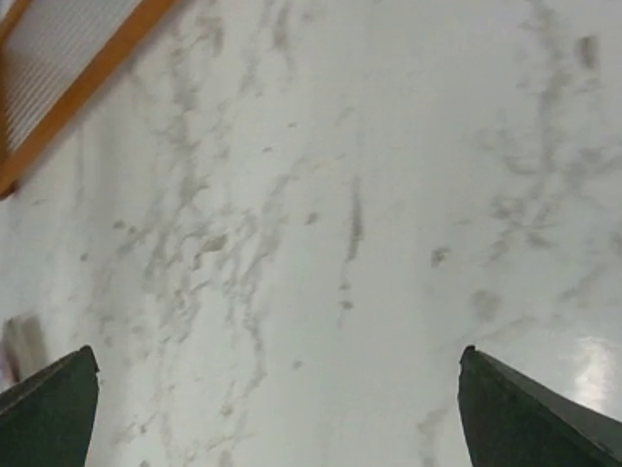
Prompt: Estimate how far from the lens the point at (x=49, y=400) is.
Response: It's about 0.116m away.

Prompt: Say how much deeper the point at (x=311, y=115) sits than the point at (x=420, y=164).
Response: 0.056m, approximately.

Prompt: Along the viewing direction, how far away is the point at (x=613, y=121)?
Response: Estimated at 0.246m.

Prompt: What's the distance from my viewpoint to the point at (x=603, y=221)?
Response: Its depth is about 0.243m.

Prompt: Tell me the distance from the viewpoint to the point at (x=242, y=53).
Response: It's roughly 0.413m from the lens.

Prompt: What distance is the point at (x=395, y=284) from the camera at?
Response: Maybe 0.305m.

Prompt: What distance is there between the point at (x=311, y=115) and the point at (x=242, y=53)?
Response: Looks like 0.084m.

